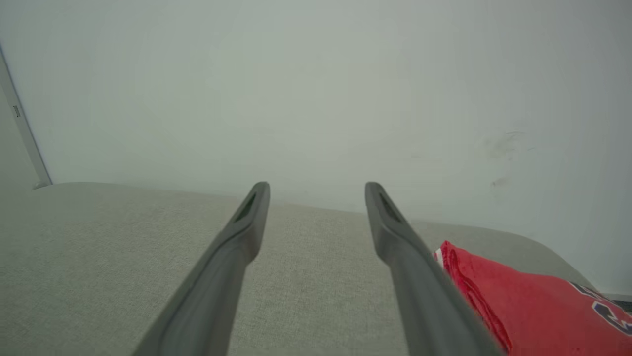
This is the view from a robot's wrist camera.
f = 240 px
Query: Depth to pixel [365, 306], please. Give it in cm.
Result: Approx. 26.2 centimetres.
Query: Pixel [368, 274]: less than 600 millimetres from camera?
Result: Yes.
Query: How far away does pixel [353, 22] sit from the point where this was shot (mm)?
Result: Approx. 513 millimetres.
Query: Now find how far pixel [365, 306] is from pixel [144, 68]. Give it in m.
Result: Approx. 0.772 metres.
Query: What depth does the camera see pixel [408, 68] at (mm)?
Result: Approx. 523 millimetres.
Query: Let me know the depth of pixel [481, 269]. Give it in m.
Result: Approx. 0.265 metres.
